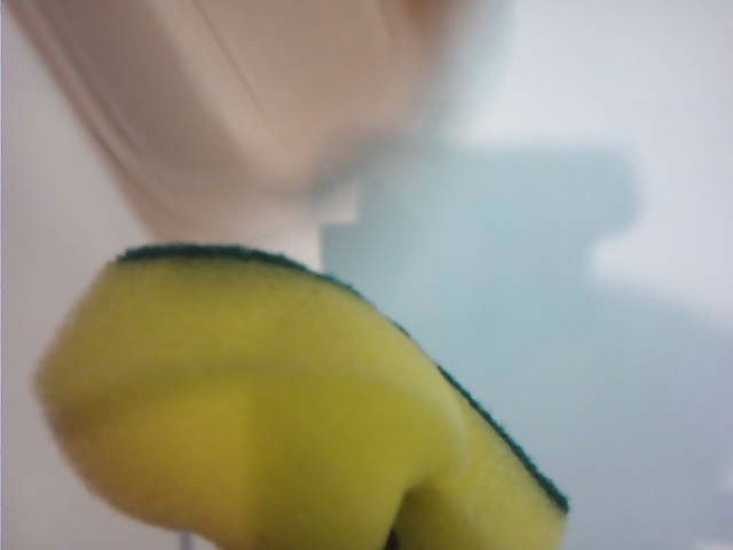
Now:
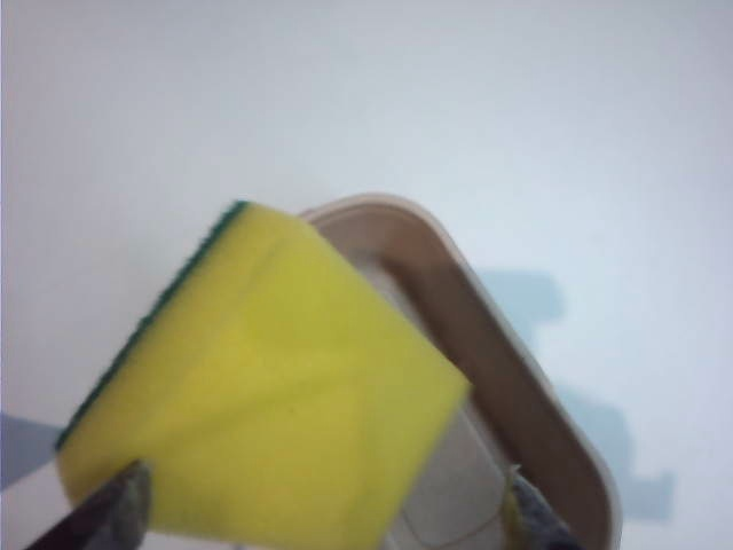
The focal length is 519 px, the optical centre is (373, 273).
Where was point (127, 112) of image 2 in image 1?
out of view
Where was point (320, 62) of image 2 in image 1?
out of view
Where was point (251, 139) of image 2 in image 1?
out of view
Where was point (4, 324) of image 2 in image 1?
out of view
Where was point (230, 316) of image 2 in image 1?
moved
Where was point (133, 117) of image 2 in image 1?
out of view
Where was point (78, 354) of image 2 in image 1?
out of view
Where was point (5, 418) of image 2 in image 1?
out of view
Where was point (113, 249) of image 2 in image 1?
out of view
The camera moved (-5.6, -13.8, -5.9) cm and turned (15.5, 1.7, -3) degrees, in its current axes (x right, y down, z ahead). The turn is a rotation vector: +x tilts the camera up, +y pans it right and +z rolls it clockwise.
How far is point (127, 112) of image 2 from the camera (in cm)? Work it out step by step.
In image 1: out of view, so can't triangulate
Depth by eye ≈ 33.9 cm
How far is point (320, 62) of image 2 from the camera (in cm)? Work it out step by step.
In image 1: out of view, so can't triangulate
Depth by eye ≈ 32.7 cm
